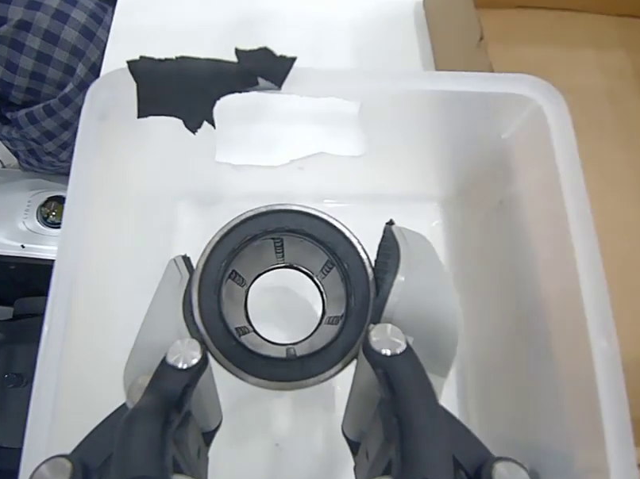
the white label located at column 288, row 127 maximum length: 69 millimetres
